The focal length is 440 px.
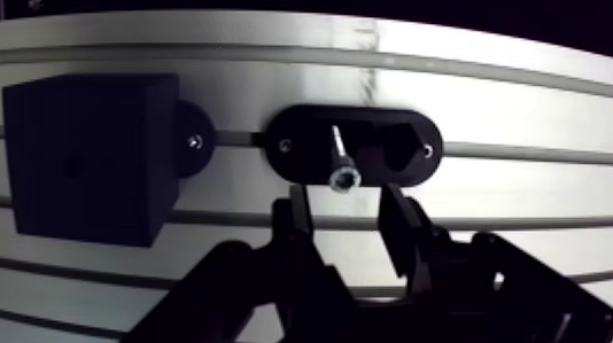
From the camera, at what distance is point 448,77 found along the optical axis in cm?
25.0

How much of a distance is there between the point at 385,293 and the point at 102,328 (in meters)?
0.204

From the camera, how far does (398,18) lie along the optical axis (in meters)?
0.242

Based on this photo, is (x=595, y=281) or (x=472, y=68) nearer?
(x=472, y=68)

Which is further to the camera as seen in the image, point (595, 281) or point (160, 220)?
point (595, 281)

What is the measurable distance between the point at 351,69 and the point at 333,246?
0.109 metres

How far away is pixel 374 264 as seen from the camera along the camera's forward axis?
0.923ft

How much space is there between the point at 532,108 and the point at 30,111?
28.7 centimetres

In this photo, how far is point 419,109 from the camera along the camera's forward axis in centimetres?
25.4

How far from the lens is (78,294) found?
275 mm

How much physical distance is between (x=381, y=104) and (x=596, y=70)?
0.165 meters

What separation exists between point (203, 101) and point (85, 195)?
91 millimetres

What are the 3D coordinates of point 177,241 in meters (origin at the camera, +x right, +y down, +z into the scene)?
(-0.081, 0.045, 0.268)

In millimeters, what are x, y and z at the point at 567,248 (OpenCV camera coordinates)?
(202, 59, 292)

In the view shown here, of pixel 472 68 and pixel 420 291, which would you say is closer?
pixel 420 291

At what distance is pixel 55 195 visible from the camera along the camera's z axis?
0.181 m

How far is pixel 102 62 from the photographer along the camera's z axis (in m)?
0.233

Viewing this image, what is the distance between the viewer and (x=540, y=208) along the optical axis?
0.280 meters

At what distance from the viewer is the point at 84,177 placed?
18.0cm

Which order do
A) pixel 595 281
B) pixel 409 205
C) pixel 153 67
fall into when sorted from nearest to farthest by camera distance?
1. pixel 409 205
2. pixel 153 67
3. pixel 595 281

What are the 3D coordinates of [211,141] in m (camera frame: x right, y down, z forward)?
(-0.052, -0.017, 0.240)

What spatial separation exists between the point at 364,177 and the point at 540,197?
0.134 m

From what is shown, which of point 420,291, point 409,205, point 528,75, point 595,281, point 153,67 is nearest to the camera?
point 420,291
